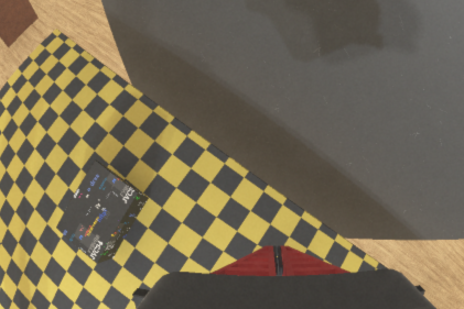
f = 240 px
<question>Left/right offset of the box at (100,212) with respect to the end effector?
[a] 0.20 metres left
[b] 0.20 metres right</question>
<answer>a</answer>
<question>wrist camera vertical offset from the tool axis to pixel (330,107)
[a] 0.12 metres up
[b] 0.12 metres down</question>
<answer>a</answer>
<question>Would the hand remain short of the box following a 0.04 metres forward move along its axis?
[a] No
[b] Yes</question>
<answer>b</answer>
<question>What is the depth value of pixel (330,107)?
[a] 0.87 metres
[b] 0.33 metres
[c] 0.54 metres</question>
<answer>b</answer>
<question>Is pixel (408,220) sitting left or right of the fingertips?
[a] right
[b] left</question>
<answer>a</answer>
